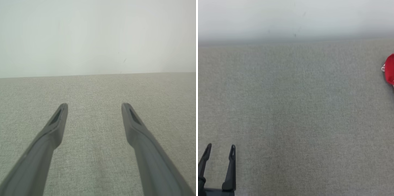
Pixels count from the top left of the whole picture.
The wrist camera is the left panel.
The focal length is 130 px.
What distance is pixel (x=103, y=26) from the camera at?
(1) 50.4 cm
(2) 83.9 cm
1
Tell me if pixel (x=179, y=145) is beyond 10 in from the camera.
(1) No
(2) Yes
1
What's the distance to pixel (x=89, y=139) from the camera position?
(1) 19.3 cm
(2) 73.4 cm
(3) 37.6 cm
1
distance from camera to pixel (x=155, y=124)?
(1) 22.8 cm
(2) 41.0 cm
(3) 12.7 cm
1
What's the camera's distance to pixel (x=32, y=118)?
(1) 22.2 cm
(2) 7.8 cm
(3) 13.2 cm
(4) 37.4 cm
1
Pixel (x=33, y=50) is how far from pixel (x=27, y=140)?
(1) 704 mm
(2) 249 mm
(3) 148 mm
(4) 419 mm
4
